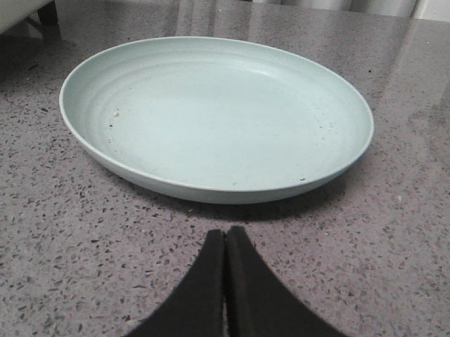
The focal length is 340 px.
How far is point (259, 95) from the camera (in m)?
0.29
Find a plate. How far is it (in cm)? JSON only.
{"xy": [207, 119], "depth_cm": 25.1}
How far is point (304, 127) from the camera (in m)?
0.26
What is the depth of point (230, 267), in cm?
8.8
